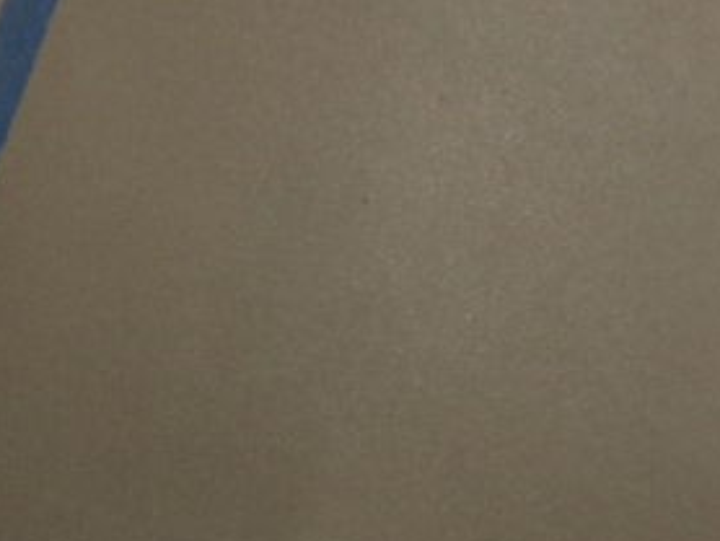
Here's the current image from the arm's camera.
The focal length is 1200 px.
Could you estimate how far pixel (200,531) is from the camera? around 227 mm
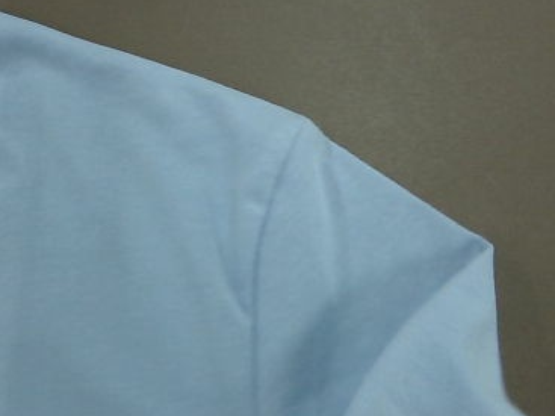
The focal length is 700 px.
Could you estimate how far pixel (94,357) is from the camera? around 236 mm
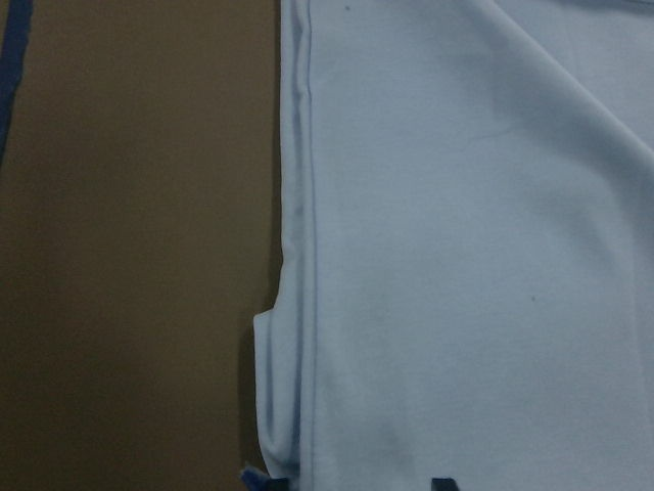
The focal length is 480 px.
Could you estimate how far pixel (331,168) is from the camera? around 207 mm
